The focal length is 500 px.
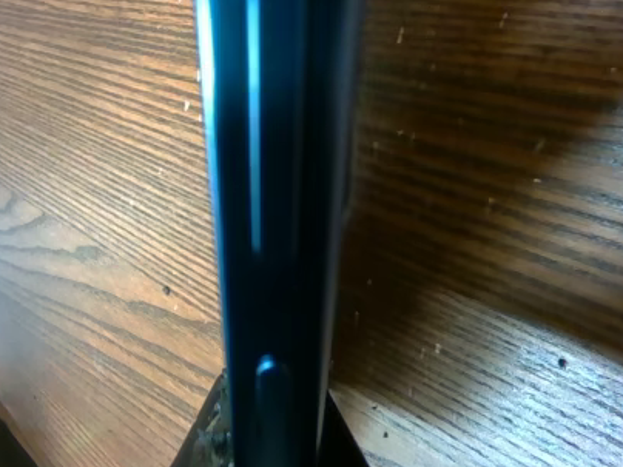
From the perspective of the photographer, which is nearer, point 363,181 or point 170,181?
point 363,181

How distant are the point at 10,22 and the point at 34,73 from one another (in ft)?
0.09

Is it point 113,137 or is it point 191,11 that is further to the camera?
point 113,137

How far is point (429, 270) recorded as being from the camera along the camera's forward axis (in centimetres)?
11.4

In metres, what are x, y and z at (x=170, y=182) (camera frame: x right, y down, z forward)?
(-0.047, -0.017, 0.165)

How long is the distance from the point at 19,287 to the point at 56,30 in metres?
0.16

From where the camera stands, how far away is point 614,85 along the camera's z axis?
3.30 inches

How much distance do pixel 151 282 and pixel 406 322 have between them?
0.11 m

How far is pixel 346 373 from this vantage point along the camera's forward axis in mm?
138

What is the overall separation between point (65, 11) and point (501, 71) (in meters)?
0.16

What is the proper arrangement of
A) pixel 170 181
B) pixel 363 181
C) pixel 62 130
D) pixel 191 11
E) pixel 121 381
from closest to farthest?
1. pixel 363 181
2. pixel 191 11
3. pixel 170 181
4. pixel 62 130
5. pixel 121 381

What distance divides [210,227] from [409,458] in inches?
3.42

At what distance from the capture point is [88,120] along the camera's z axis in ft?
0.61

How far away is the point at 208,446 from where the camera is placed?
6.5cm

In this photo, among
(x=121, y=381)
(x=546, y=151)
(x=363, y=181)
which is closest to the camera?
(x=546, y=151)

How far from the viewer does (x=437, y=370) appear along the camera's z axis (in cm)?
11.9

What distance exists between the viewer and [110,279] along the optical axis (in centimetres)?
20.8

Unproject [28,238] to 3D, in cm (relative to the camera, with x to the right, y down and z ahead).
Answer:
(-14.8, 0.2, 25.3)

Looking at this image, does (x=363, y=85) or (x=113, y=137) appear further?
(x=113, y=137)

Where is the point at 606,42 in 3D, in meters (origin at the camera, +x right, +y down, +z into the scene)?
(0.048, -0.031, 0.083)

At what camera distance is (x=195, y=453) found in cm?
6.4

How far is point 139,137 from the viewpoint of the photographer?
16.9 cm

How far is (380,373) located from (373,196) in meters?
0.05
